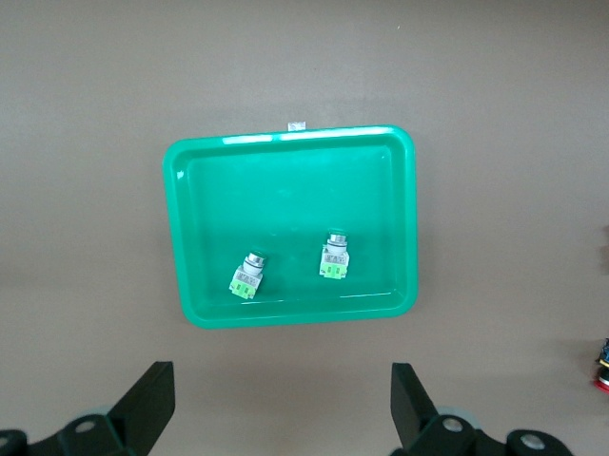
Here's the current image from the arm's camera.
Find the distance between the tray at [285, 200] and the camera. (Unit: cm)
52.2 cm

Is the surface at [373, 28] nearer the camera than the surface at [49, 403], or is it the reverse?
the surface at [373, 28]

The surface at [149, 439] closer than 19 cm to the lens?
yes

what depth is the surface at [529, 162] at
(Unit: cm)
51.4 cm

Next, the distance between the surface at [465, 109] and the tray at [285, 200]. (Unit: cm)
27.7 cm

